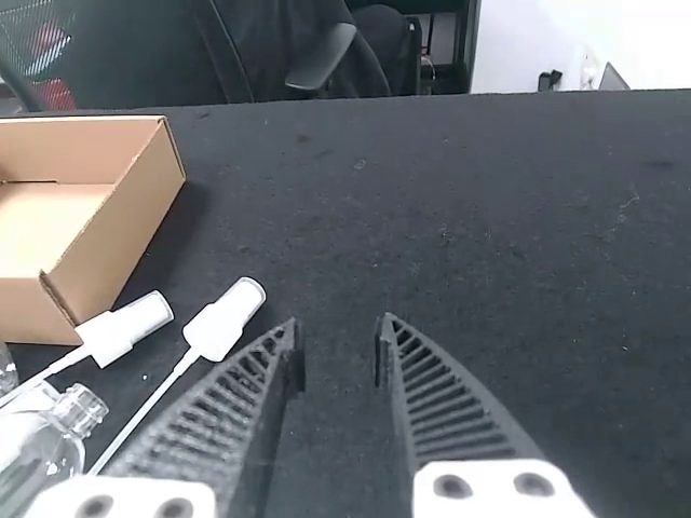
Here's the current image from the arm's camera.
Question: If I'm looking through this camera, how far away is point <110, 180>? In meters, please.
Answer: About 0.347 meters

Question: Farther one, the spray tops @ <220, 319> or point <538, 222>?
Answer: Point <538, 222>

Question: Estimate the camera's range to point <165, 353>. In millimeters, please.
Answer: About 240 millimeters

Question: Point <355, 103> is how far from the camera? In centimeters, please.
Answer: About 39.8 centimeters

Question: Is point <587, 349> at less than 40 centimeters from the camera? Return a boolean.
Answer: True

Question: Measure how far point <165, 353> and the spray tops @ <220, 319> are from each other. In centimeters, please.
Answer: About 3.2 centimeters

